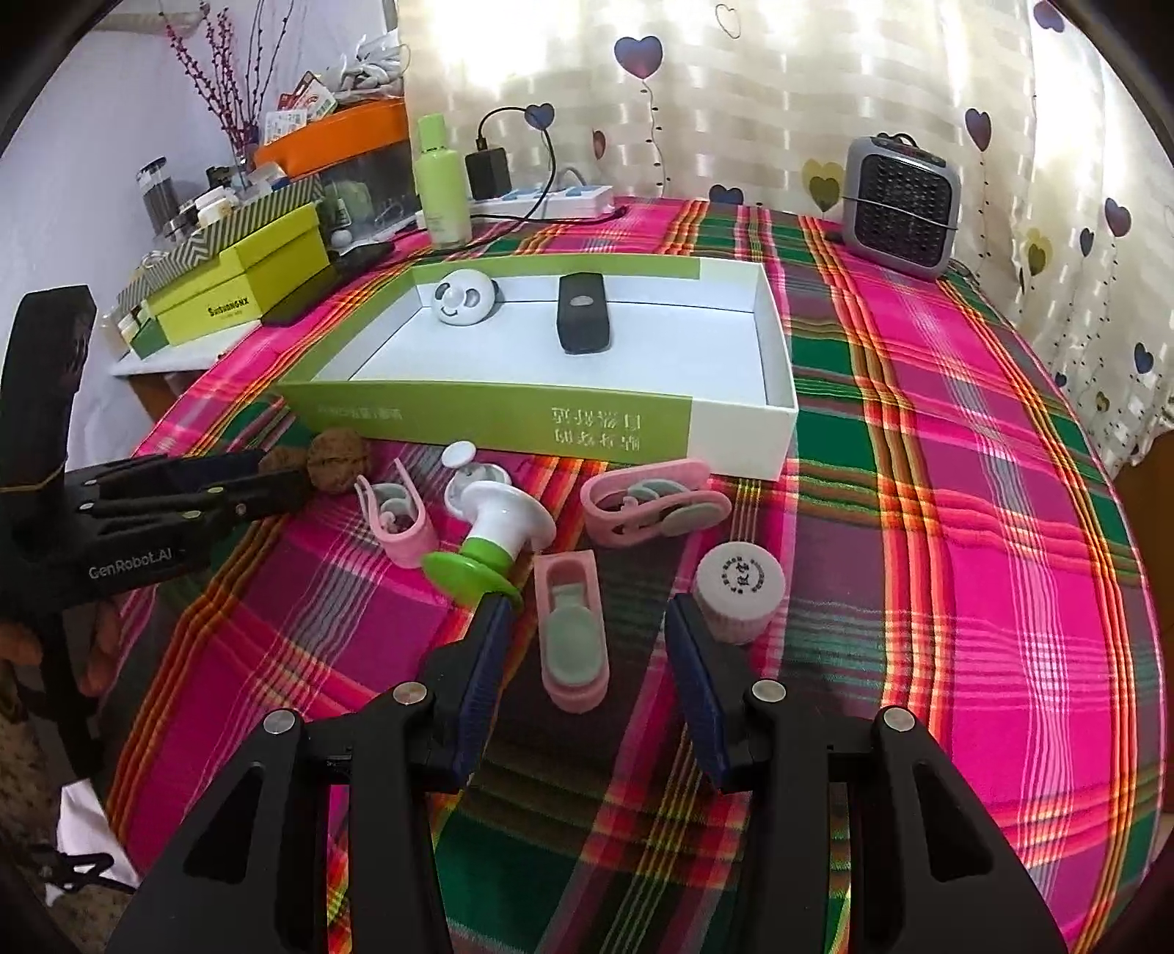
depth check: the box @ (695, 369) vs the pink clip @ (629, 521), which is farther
box

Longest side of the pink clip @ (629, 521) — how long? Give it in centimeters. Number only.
4.3

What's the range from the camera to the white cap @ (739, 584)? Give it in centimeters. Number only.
12.1

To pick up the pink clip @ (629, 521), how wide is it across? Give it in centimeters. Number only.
2.5

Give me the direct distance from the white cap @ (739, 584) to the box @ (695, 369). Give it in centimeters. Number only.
13.0

